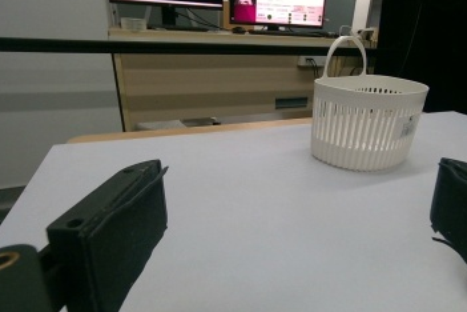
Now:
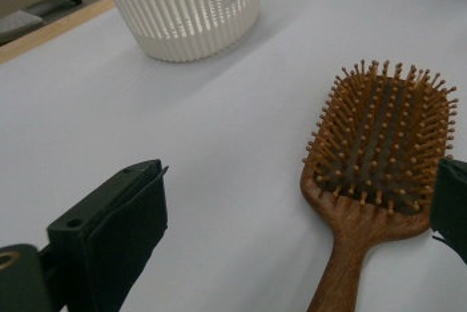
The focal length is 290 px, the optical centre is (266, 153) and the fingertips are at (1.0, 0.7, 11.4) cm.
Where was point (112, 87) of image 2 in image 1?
[284, 166]
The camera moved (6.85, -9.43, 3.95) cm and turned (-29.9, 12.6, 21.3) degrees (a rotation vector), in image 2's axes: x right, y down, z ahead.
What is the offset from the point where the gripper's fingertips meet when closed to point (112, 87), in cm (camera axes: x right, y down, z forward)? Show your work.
Same point in image 1: (284, 166)
Lens distortion: small
Corrected for the turn = (284, 166) rotated by (29.9, -12.6, -21.3) degrees = (191, 10)
Shift in x = 191 - 112 = 79 px
Pixels from centre = 191 - 266 = -75 px
Depth = (focal length · move right - pixels from centre · move ahead) / shift = (290 · 6.85 - (-75) · 3.95) / 79 = (1986.5 - (-296.25)) / 79 = 2282.75 / 79 = 28.9 cm
Right of the camera ≈ -15.5 cm
Down from the camera ≈ -6.7 cm
From the fingertips = (right, down, depth) - fingertips = (-15.5, -6.7, 28.9) - (1.0, 0.7, 11.4) = (-16.5, -7.4, 17.5) cm
Between the fingers? no
